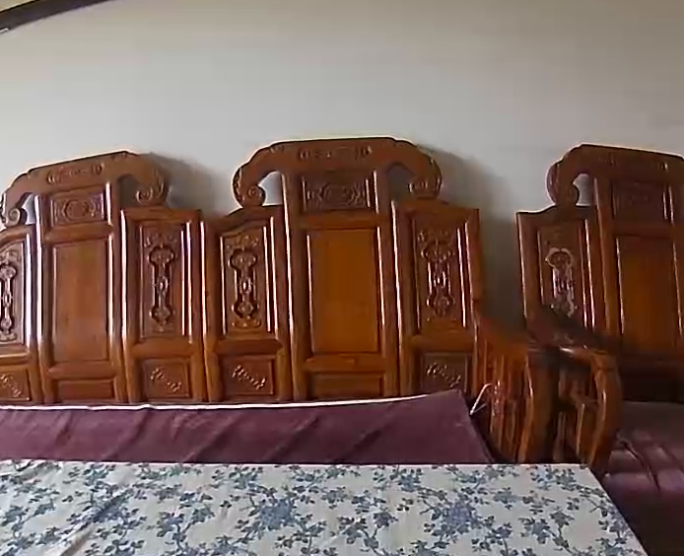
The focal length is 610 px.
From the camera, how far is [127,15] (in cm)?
156.5

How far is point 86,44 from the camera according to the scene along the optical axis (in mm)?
1579

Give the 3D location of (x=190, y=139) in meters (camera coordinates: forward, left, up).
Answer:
(1.596, 0.391, 0.388)

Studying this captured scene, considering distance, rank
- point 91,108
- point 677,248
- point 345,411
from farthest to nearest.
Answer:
1. point 91,108
2. point 677,248
3. point 345,411

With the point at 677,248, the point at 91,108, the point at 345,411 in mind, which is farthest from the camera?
the point at 91,108

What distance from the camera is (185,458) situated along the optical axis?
1.135m

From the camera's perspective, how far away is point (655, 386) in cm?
143.3

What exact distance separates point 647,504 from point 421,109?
1.079 meters

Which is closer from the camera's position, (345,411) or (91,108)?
(345,411)

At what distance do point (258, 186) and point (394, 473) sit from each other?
93.3 centimetres

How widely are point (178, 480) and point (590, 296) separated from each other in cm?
113.5

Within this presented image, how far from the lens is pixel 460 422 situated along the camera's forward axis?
50.49 inches

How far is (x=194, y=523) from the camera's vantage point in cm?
69.0

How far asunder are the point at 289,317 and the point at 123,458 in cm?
55.4

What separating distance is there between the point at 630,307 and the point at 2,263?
1738 mm

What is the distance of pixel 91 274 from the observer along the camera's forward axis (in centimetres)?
156.1

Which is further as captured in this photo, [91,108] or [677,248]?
[91,108]

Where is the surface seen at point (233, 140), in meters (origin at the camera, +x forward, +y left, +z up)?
(1.590, 0.275, 0.375)

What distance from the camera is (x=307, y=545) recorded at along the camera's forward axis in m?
0.645

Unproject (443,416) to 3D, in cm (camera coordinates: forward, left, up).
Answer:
(132.7, -23.0, -30.0)

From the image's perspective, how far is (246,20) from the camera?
5.105 ft

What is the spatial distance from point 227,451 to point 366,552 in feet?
1.985
